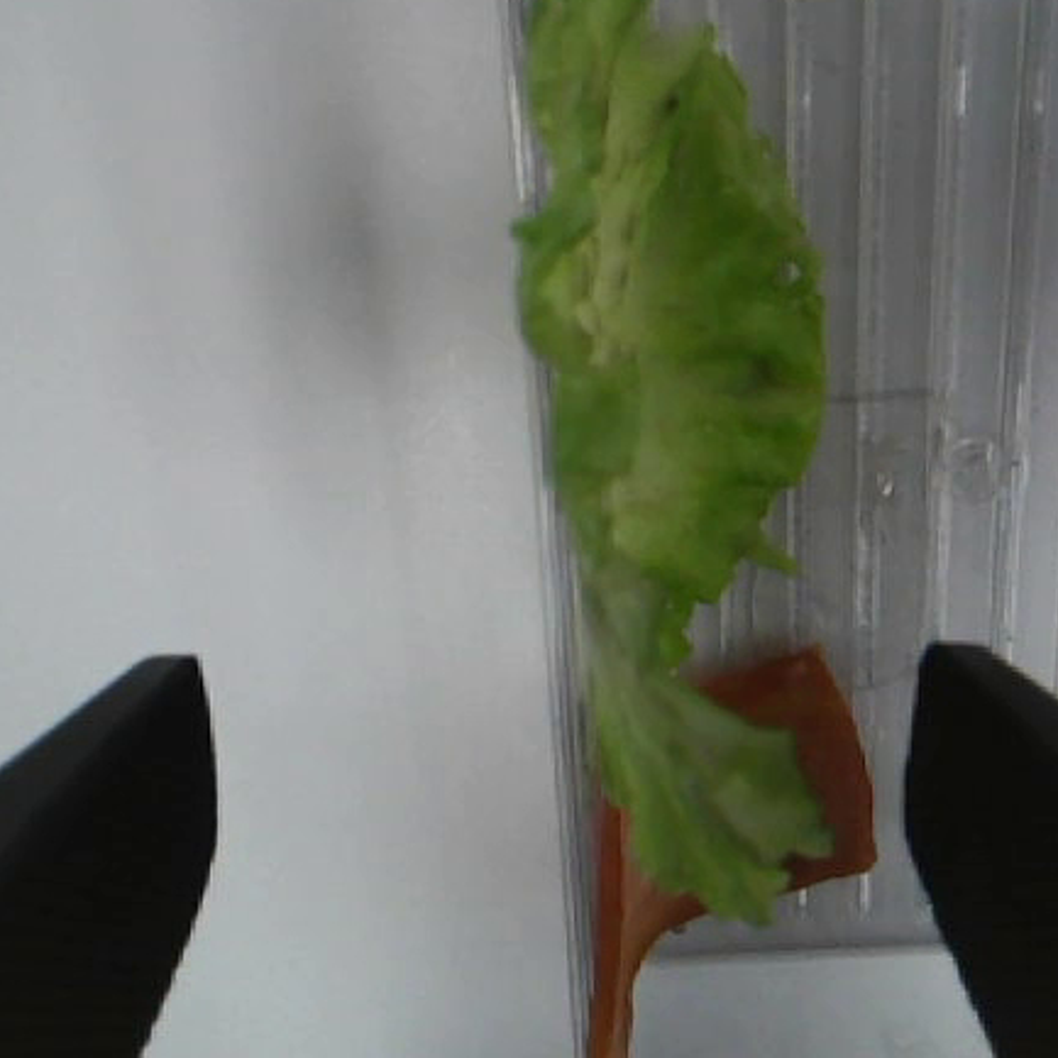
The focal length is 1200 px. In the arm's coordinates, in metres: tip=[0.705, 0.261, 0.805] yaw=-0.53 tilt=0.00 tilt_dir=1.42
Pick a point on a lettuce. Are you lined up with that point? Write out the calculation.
Lettuce: pixel (673, 375)
Going straight down, the gripper lands at: (550, 450)
Offset right in the picture: about 0.017 m
Offset up in the picture: about 0.017 m
Picture right, in the arm's axes = (cos(yaw), sin(yaw)) = (cos(-0.53), sin(-0.53)) = (0.863, -0.506)
Picture up, in the arm's axes = (-sin(yaw), cos(yaw)) = (0.506, 0.863)
Move = offset right * picture right + offset up * picture up = 0.017 * (0.863, -0.506) + 0.017 * (0.506, 0.863) = (0.023, 0.006) m
New position = tip + move = (0.705, 0.261) + (0.023, 0.006) = (0.728, 0.267) m
Distance to move = sqrt(0.023^2 + 0.006^2) = 0.024 m
Lined up (within 0.02 m)? 0.024 >= 0.02, so no
